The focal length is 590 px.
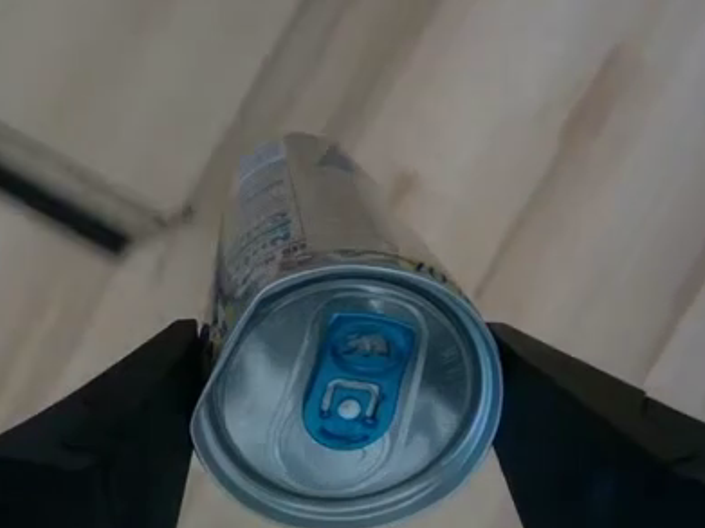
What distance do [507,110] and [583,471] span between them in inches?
13.07

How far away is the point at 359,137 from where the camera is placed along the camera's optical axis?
1.196ft

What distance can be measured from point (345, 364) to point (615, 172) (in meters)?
0.36

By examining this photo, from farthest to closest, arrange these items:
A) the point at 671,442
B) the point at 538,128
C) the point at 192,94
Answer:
1. the point at 538,128
2. the point at 192,94
3. the point at 671,442

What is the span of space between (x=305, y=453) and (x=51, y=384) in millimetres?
312

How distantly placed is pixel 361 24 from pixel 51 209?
0.719 feet

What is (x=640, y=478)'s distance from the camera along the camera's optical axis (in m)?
0.07

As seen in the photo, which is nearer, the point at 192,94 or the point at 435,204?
the point at 192,94

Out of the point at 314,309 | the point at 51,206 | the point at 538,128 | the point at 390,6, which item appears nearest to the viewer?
the point at 314,309

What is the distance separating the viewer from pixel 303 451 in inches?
3.83

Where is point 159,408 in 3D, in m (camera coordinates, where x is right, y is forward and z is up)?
(-0.023, 0.068, -0.017)

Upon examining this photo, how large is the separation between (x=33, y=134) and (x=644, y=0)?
0.38 meters

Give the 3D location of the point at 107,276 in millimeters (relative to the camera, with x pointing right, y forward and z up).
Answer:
(-151, 348, -8)

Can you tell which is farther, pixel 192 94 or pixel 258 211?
pixel 192 94

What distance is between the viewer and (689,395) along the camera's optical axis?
1.396 ft

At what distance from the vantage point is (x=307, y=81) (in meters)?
0.35

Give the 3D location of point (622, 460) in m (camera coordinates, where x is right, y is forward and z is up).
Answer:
(0.031, 0.071, -0.023)

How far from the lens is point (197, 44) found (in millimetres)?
299

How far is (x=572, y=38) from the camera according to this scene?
38.1cm

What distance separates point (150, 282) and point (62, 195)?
7.3cm

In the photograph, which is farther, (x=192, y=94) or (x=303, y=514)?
(x=192, y=94)

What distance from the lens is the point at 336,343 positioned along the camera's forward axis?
0.09m

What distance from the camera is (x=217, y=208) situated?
0.35 meters
